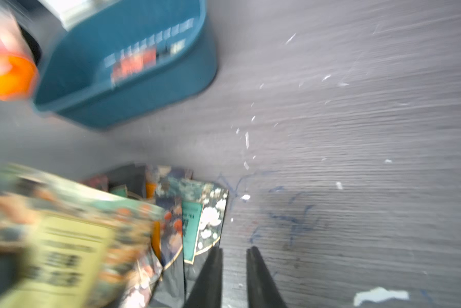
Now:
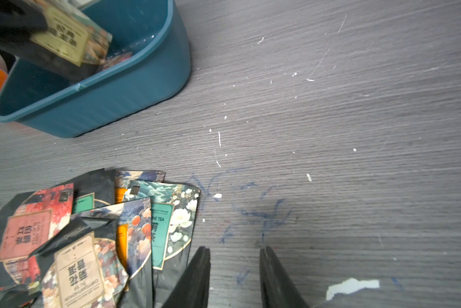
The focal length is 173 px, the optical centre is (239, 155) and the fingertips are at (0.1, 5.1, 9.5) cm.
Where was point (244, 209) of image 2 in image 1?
[272, 212]
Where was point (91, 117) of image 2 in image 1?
[121, 113]
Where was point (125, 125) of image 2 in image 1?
[152, 122]
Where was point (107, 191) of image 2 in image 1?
[139, 185]
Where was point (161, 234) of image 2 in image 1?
[192, 230]
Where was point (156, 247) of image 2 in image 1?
[187, 242]
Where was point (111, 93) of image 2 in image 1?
[142, 91]
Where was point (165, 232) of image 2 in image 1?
[196, 229]
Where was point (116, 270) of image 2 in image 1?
[151, 261]
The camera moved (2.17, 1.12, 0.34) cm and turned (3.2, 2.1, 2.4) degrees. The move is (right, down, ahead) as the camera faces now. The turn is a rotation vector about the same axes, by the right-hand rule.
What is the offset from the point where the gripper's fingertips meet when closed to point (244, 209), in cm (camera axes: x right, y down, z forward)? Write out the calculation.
Match in image 1: (272, 212)
Lens distortion: small
Corrected for the turn = (272, 212) rotated by (-3.2, -2.1, -2.4) degrees = (269, 221)
Shift in x = 269 - 244 = 25 px
Pixels from centre = 269 - 239 = 30 px
Depth = (focal length * move right - pixels from centre * move ahead) / shift = (173 * 2.17 - 30 * 0.34) / 25 = (375.41 - 10.2) / 25 = 365.21 / 25 = 14.6 cm
Right of the camera ~ 0.4 cm
Down from the camera ~ 4.3 cm
Offset = (right, down, depth) - fingertips = (0.4, 4.3, 14.6) - (0.1, 5.1, 9.5) = (0.3, -0.8, 5.1) cm
Would the fingertips close on that exact spot? no
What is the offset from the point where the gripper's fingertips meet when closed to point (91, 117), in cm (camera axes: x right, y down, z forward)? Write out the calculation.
Match in image 1: (121, 113)
Lens distortion: small
Corrected for the turn = (121, 113) rotated by (-3.2, -2.1, -2.4) degrees = (111, 127)
Shift in x = 111 - 91 = 20 px
Pixels from centre = 111 - 239 = -128 px
Depth = (focal length * move right - pixels from centre * move ahead) / shift = (173 * 2.17 - (-128) * 0.34) / 20 = (375.41 - (-43.52)) / 20 = 418.93 / 20 = 20.9 cm
Right of the camera ~ -17.9 cm
Down from the camera ~ -4.2 cm
Offset = (right, down, depth) - fingertips = (-17.9, -4.2, 20.9) - (0.1, 5.1, 9.5) = (-18.0, -9.3, 11.4) cm
Would the fingertips close on that exact spot? no
